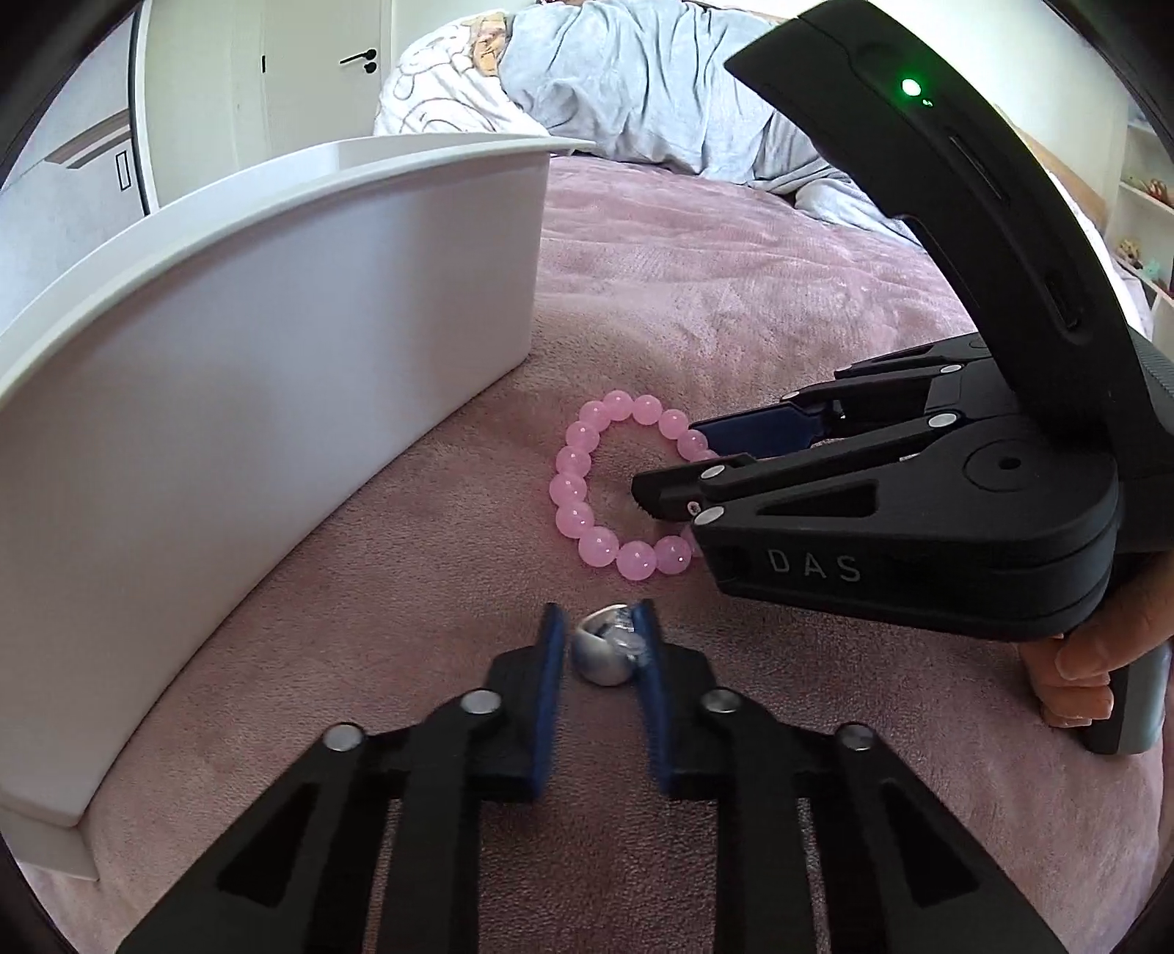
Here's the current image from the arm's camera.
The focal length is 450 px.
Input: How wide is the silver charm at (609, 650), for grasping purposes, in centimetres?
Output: Approximately 1.7cm.
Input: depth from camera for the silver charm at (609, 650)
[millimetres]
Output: I'd say 98mm.
